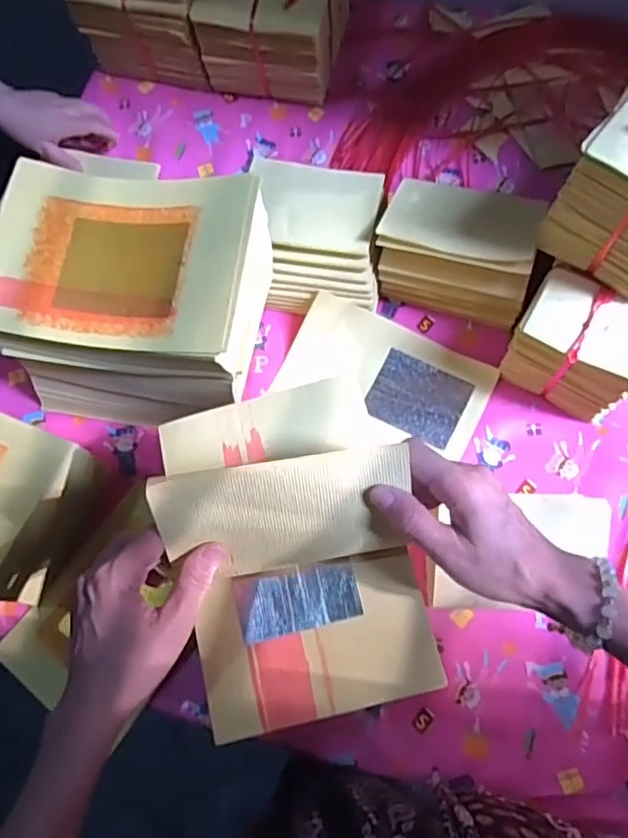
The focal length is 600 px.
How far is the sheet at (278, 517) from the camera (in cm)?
38.2
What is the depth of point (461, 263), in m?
0.603
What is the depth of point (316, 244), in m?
0.644
